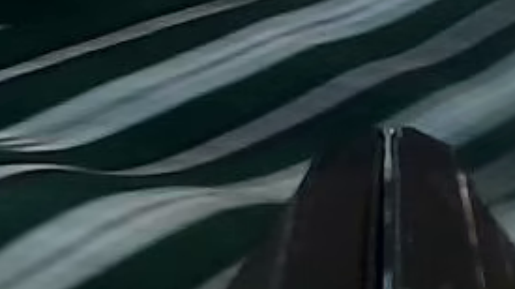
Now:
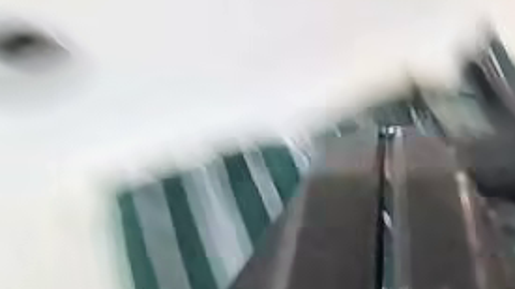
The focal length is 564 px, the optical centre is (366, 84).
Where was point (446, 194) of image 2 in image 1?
on the gripper
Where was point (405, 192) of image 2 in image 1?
on the gripper
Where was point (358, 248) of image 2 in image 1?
on the gripper
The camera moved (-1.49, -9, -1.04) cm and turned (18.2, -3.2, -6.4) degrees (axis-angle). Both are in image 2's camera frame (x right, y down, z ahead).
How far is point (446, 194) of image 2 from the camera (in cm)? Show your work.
Match in image 1: it moves with the camera, so can't triangulate
Estimated depth ≈ 7.3 cm
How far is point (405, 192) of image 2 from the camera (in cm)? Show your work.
Match in image 1: it moves with the camera, so can't triangulate
Estimated depth ≈ 7.4 cm
